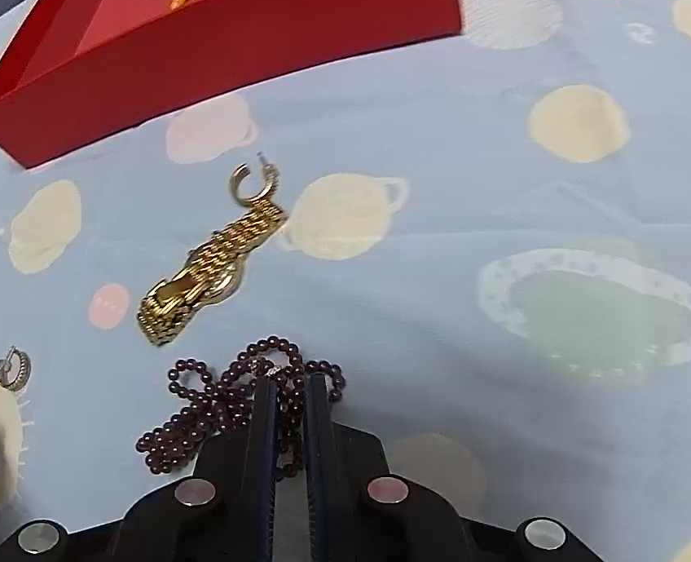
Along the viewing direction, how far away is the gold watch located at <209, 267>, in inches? Roughly 6.4 inches.
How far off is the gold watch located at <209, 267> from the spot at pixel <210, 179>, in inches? Straight line: 1.7 inches.
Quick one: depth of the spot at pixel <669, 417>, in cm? Maybe 10.8 centimetres.
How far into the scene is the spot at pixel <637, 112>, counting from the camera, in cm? Maybe 14.9 centimetres.
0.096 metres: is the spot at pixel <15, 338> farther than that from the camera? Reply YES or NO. YES
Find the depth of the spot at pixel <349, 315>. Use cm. About 14.6 centimetres.
